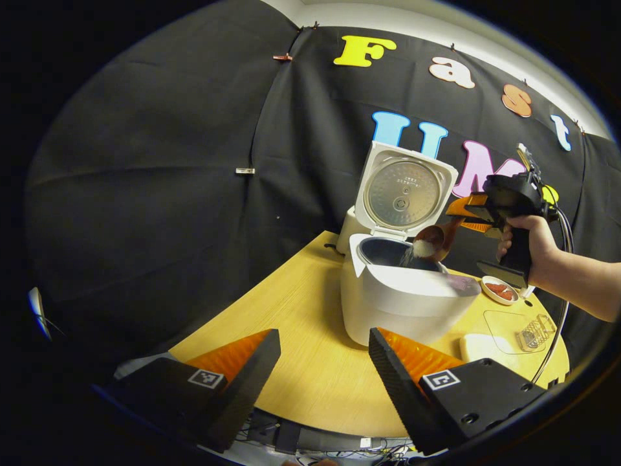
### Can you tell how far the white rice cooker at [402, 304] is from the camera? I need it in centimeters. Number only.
25.6

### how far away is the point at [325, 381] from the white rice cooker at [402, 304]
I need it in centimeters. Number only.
19.0

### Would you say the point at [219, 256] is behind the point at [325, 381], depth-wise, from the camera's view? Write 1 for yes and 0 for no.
1

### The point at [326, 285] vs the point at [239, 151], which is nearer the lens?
point at [326, 285]

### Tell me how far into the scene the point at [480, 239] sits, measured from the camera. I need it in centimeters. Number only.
70.5

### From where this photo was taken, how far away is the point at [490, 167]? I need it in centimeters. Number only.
60.4

